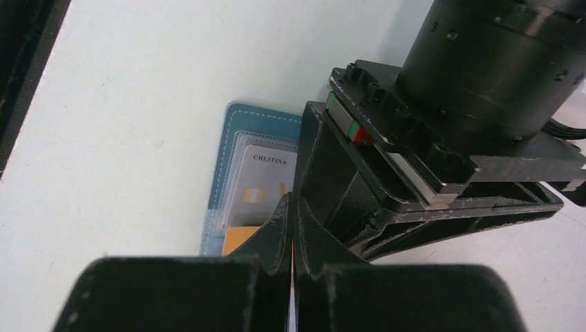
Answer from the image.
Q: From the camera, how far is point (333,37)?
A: Roughly 153 mm from the viewpoint.
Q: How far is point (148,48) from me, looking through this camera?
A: Estimated at 124 mm.
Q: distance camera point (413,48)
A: Point (413,48) sits about 115 mm away.
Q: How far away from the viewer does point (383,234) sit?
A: 124 mm, roughly.
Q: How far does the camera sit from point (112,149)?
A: Approximately 132 mm.
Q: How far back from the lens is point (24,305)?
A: 141 mm.
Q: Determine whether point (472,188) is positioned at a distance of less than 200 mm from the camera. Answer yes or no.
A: yes
